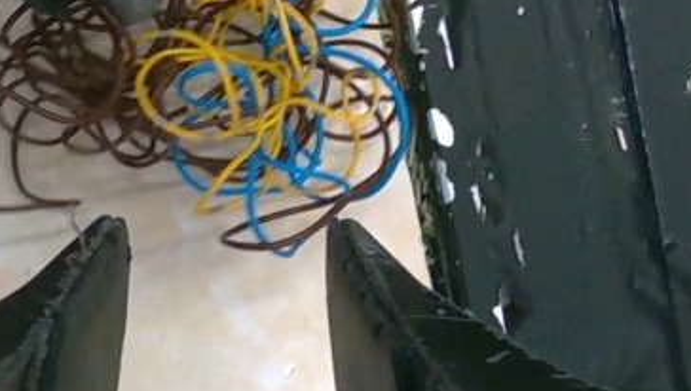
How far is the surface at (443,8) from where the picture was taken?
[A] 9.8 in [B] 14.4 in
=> [A] 9.8 in
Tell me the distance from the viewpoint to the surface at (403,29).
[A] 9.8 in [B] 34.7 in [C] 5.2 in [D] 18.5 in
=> [A] 9.8 in
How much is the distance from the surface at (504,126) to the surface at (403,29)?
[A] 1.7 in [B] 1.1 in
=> [A] 1.7 in
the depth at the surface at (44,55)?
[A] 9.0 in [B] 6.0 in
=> [A] 9.0 in
